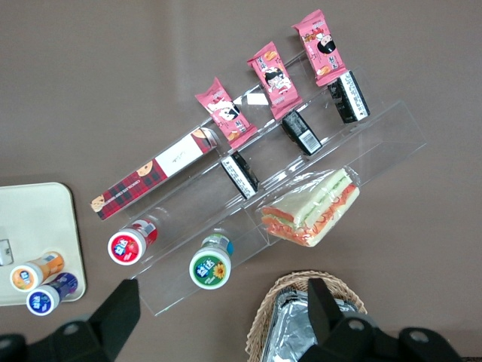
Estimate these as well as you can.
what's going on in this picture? a black gripper is above a table with a clear rack of pink snack packets, small black packs, a plaid box, bottles and a sandwich, plus a white tray and a wicker basket nearby.
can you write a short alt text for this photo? packaged snacks, small bottles and a wrapped sandwich sit around a clear stepped rack on a grayish brown table.
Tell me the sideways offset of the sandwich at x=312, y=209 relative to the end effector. I'd say 3.7 inches right.
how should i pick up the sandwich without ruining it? hold it gently by the sides of its wrapper so the soft bread and filling don't get squashed.
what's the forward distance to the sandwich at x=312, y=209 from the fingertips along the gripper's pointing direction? 8.3 inches.
